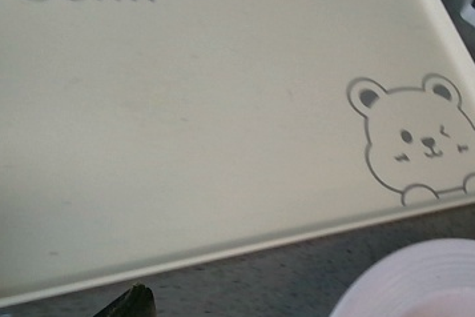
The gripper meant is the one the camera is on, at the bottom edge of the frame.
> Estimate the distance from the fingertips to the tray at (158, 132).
0.235 meters
